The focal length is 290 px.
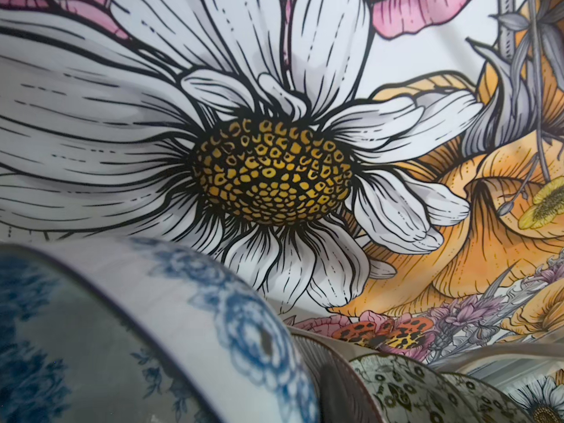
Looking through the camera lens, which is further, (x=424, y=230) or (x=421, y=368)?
(x=424, y=230)

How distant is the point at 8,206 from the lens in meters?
0.182

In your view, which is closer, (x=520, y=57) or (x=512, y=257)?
(x=520, y=57)

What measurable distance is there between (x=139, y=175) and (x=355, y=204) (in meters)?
0.145

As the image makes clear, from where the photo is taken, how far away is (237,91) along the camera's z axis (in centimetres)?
15.6

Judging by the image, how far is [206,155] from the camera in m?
0.176

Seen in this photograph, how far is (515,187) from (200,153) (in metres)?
0.248

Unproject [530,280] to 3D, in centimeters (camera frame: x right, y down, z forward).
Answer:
(30.2, 7.8, 32.5)

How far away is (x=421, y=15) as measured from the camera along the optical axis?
5.63 inches

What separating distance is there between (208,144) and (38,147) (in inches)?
3.33

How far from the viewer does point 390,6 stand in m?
0.139

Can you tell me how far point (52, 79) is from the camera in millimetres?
144

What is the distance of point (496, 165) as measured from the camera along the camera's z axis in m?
0.209

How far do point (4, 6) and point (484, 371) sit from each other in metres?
0.703

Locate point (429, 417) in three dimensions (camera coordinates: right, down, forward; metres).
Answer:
(0.093, 0.121, 0.172)

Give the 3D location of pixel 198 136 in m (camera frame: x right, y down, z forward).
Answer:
(-0.046, -0.039, 0.168)

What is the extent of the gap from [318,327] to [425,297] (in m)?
0.126

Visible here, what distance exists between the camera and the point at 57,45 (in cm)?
13.6

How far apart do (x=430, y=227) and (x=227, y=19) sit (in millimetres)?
210

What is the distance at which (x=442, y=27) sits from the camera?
0.147 m

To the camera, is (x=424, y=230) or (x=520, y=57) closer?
(x=520, y=57)

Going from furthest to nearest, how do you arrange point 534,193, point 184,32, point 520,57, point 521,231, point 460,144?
point 521,231 → point 534,193 → point 460,144 → point 520,57 → point 184,32

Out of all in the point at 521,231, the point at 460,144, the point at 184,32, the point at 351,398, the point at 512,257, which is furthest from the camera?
the point at 512,257
